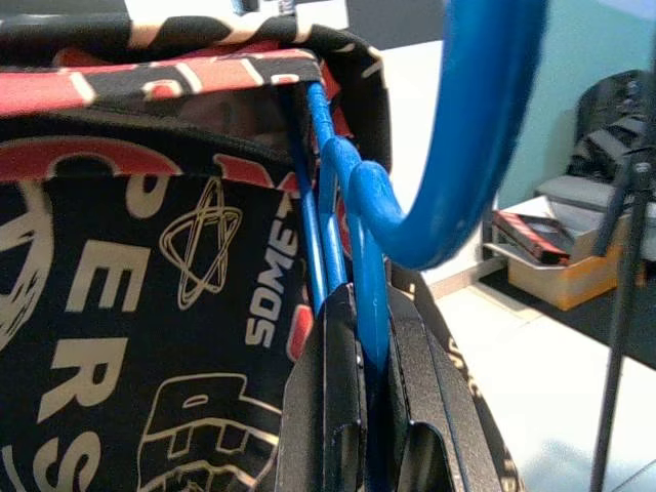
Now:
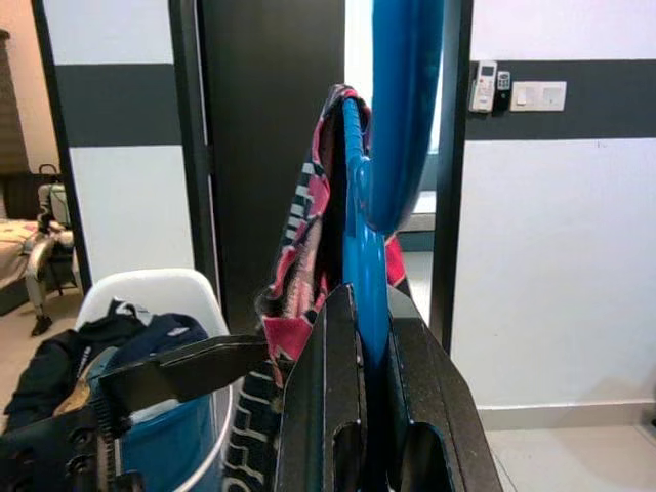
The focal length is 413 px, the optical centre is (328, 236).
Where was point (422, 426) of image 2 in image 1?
on the gripper
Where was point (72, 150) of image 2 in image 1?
out of view
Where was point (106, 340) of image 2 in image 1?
out of view
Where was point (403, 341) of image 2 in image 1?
on the gripper
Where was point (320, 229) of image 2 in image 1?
moved
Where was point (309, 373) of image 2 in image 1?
on the gripper
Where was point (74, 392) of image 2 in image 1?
out of view
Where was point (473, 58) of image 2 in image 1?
out of view
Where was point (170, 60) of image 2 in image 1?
out of view
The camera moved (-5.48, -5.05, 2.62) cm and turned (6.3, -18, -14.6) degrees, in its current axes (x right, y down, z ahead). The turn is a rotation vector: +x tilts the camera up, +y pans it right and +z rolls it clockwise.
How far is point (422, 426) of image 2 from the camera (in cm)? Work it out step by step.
In image 1: it moves with the camera, so can't triangulate
Estimated depth ≈ 6.2 cm
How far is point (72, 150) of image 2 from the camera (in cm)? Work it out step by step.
In image 1: out of view, so can't triangulate
Estimated depth ≈ 110.9 cm
